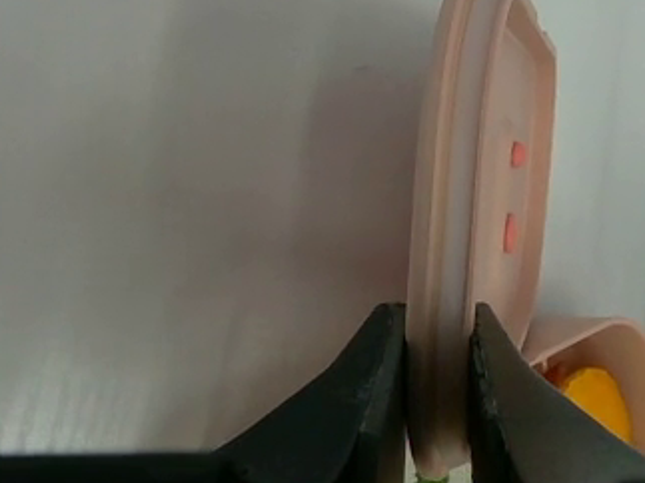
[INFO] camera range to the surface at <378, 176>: 25.2 centimetres
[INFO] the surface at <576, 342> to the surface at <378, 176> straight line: 8.5 centimetres
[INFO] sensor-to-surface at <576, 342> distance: 24.9 centimetres
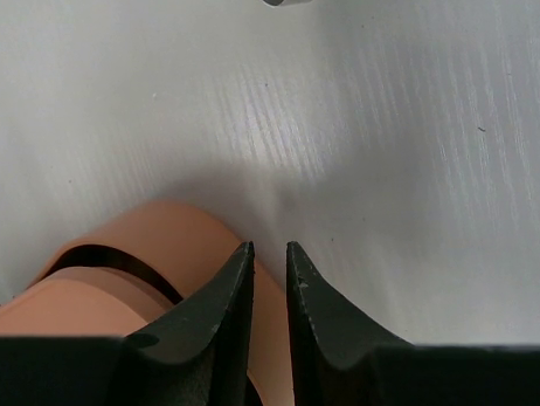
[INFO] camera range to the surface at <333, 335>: 7.8 centimetres
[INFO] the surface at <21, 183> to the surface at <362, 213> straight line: 16.8 centimetres
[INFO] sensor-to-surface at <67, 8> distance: 17.2 centimetres
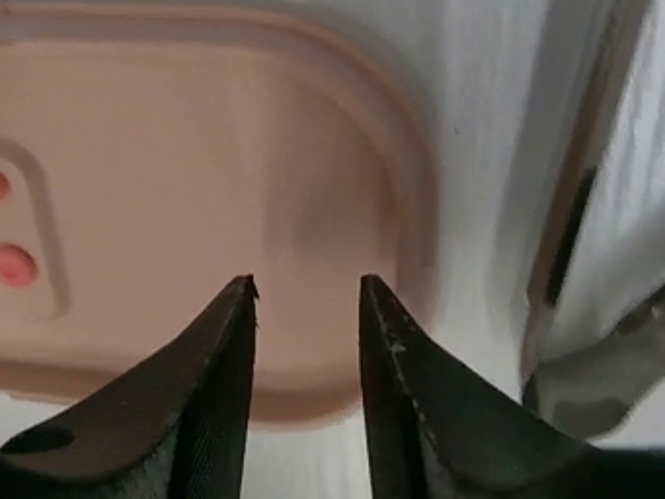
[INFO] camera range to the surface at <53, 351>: 19.3 centimetres
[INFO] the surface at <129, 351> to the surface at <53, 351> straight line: 2.1 centimetres
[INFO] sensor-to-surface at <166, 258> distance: 17.0 centimetres
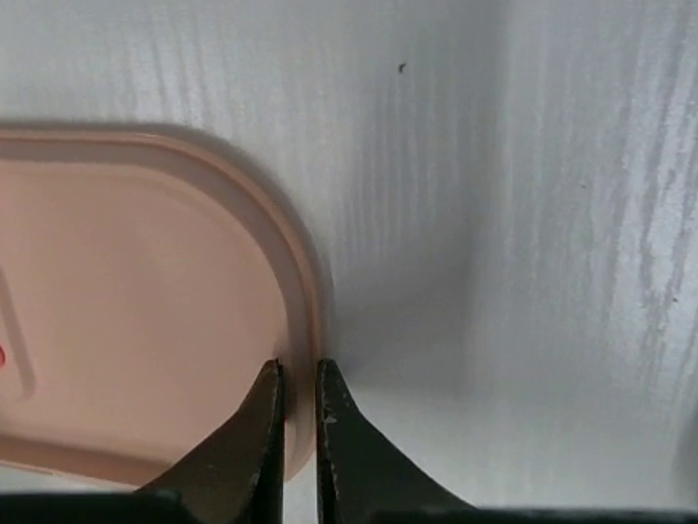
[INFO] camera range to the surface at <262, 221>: 13.5 centimetres
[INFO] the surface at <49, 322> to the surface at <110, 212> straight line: 4.1 centimetres
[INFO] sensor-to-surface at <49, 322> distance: 15.8 centimetres
